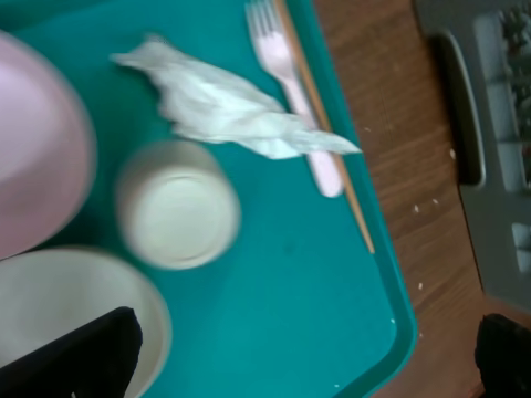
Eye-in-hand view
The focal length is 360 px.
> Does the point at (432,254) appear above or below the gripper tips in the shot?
above
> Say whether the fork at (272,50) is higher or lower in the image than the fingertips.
higher
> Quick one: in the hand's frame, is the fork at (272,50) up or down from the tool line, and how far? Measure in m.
0.055 m up
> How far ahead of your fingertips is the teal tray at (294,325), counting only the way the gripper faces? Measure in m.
0.173 m
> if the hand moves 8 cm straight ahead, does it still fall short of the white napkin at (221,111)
yep
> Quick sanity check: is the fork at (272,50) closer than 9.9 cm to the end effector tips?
nope
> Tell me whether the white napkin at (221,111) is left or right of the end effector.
left
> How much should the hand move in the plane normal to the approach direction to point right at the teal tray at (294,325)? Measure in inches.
0.5 in to the left, 6.9 in down
